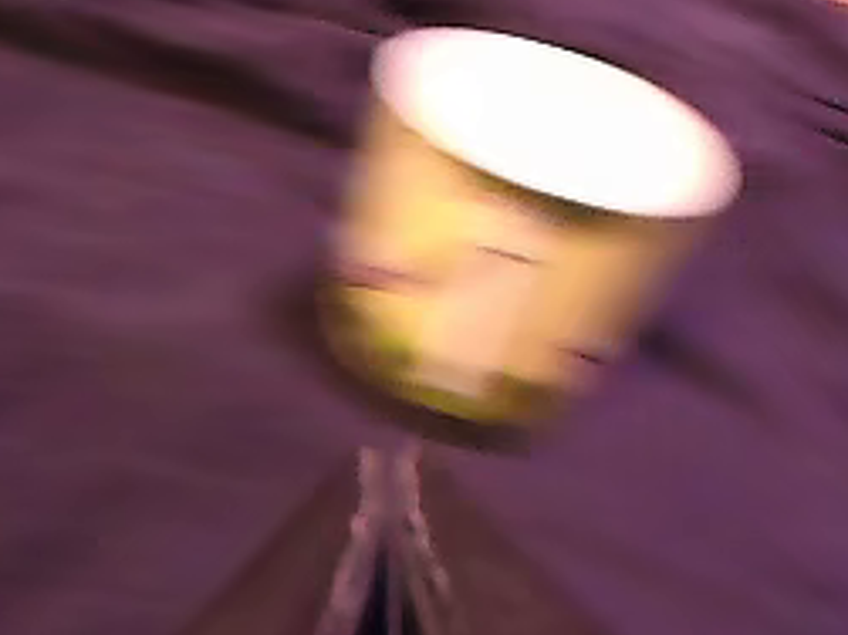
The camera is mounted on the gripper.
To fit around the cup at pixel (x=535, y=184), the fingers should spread 85 millimeters.
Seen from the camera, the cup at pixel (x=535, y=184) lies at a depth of 366 millimeters.
